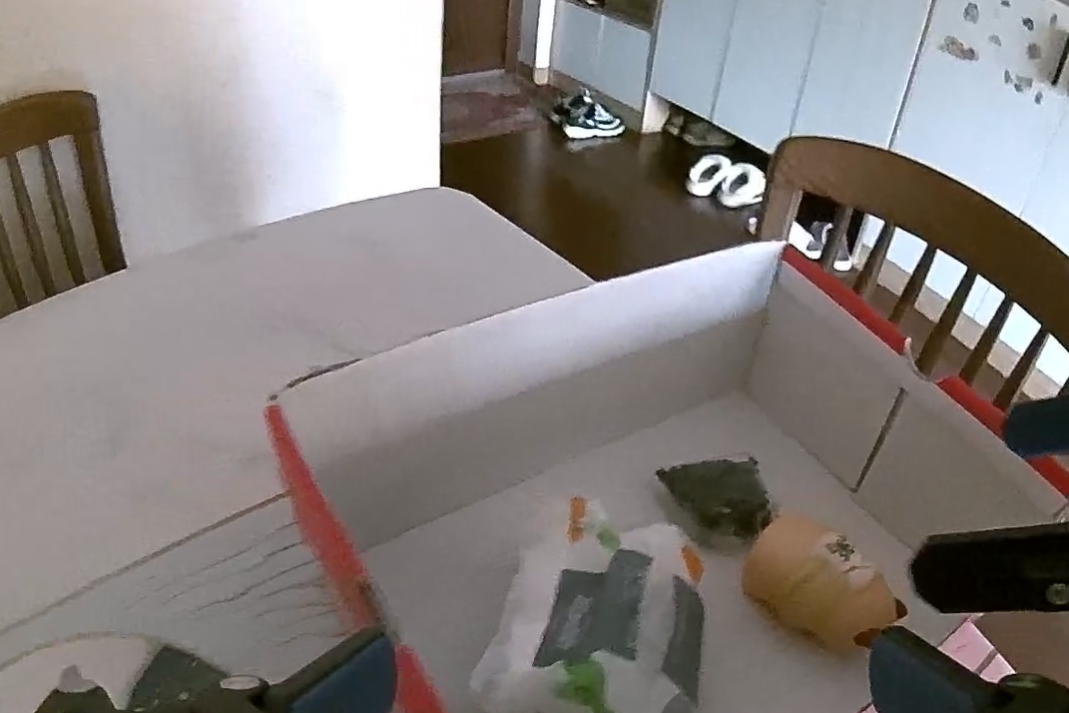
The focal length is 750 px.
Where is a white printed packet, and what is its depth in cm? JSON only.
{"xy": [603, 651], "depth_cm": 25.9}
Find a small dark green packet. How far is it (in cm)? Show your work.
Position in the image: (718, 496)
Opposite edges: (679, 508), (769, 495)
Span in pixels = √((769 − 679)² + (508 − 495)²) = 91 px
Actual span ≈ 4.6 cm
Distance = focal length × actual span ÷ span in pixels = 750 × 4.6 ÷ 91 = 37.9 cm
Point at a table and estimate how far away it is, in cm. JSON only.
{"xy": [94, 391], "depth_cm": 38.7}
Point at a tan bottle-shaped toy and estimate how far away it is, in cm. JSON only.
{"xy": [817, 581], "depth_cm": 31.9}
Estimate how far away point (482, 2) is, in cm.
263.5
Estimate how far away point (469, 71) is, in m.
2.84
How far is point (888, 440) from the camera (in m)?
0.38
